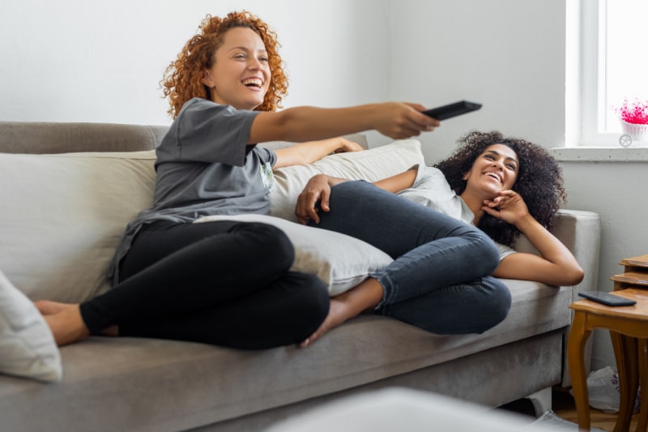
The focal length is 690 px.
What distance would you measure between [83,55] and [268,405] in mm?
1335

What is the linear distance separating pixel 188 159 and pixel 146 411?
60cm

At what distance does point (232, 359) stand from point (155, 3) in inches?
58.0

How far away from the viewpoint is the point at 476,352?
1.77 m

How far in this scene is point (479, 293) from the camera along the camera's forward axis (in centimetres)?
163

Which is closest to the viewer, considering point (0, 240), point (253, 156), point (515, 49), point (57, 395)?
point (57, 395)

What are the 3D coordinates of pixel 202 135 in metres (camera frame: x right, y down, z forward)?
(-0.27, -0.18, 1.51)

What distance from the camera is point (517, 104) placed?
2.69 m

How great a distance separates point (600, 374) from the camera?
224cm

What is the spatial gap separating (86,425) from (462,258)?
92cm

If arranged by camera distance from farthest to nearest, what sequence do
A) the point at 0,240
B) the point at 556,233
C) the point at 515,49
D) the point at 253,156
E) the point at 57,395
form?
the point at 515,49 → the point at 556,233 → the point at 253,156 → the point at 0,240 → the point at 57,395

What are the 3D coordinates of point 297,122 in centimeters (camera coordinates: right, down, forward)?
(-5, -18, 133)

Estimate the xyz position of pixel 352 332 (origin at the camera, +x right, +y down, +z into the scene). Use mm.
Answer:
(61, 248, 1461)

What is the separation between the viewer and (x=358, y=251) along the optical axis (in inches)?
59.1

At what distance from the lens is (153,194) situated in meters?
1.71

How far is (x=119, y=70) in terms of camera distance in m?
2.21

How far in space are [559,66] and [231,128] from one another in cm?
158

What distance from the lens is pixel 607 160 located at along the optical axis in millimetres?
2393

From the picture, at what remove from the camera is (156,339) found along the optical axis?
130 centimetres

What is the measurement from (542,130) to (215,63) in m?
1.35

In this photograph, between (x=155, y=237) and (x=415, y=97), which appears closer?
(x=155, y=237)

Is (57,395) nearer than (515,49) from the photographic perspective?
Yes

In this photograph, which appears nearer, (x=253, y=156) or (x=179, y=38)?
(x=253, y=156)
